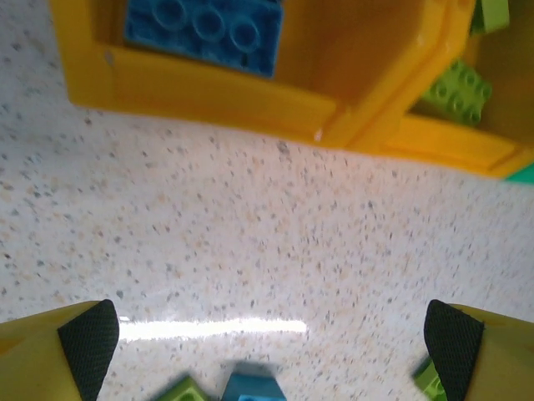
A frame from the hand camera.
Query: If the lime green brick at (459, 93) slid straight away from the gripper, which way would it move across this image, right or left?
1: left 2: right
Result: 2
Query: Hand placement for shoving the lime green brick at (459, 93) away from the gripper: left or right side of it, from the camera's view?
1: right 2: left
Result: 2
